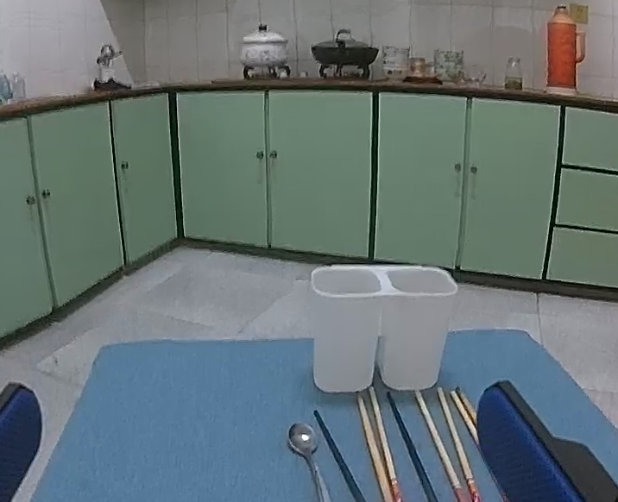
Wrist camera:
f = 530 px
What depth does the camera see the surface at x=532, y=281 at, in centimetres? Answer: 200.3 cm.
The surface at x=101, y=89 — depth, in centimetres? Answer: 200.0 cm.
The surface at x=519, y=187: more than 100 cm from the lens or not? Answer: Yep.
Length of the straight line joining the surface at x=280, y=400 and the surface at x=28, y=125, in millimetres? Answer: 1398 mm.
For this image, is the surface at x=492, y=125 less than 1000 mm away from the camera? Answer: Nope.
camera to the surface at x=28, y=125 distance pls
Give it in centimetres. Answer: 149.5 cm.
